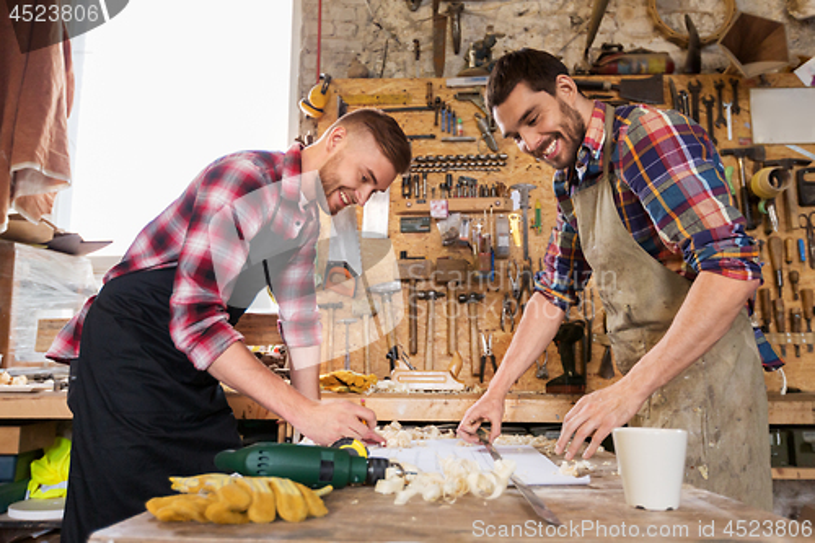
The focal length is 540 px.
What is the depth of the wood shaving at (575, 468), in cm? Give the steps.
Edge pixels: (558, 469), (592, 468)
Real size across the view: about 6.4 cm
Size in the image = sqrt((592 - 558)^2 + (469 - 468)^2) = 34 px
Distance from the camera = focal length * real size / size in the image = 540 * 6.4 / 34 = 101.6 cm
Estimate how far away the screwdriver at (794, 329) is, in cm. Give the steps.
Edge pixels: (794, 308), (798, 357)
Real size across the view: about 29.2 cm
Size in the image = sqrt((798 - 794)^2 + (357 - 308)^2) = 49 px
Distance from the camera = focal length * real size / size in the image = 540 * 29.2 / 49 = 321.8 cm
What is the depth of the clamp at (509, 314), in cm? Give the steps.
Edge pixels: (509, 294), (504, 331)
Real size across the view: about 22.7 cm
Size in the image = sqrt((509 - 504)^2 + (331 - 294)^2) = 37 px
Distance from the camera = focal length * real size / size in the image = 540 * 22.7 / 37 = 331.3 cm
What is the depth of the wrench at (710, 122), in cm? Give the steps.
Edge pixels: (709, 96), (717, 144)
Real size across the view: about 31.0 cm
Size in the image = sqrt((717 - 709)^2 + (144 - 96)^2) = 49 px
Distance from the camera = focal length * real size / size in the image = 540 * 31.0 / 49 = 341.6 cm
